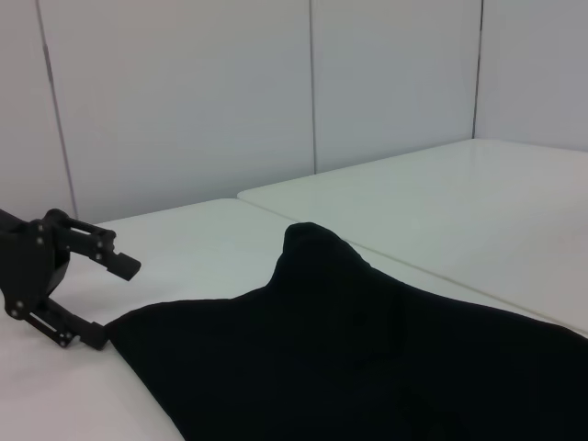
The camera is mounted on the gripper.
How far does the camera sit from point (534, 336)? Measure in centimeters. 40.9 cm.
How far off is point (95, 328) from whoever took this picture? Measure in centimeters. 42.3 cm.
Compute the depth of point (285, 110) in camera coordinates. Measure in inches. 34.4 in.
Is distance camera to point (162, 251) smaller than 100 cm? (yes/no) Yes.
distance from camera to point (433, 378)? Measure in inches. 14.4 in.
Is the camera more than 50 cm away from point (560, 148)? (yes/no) Yes.
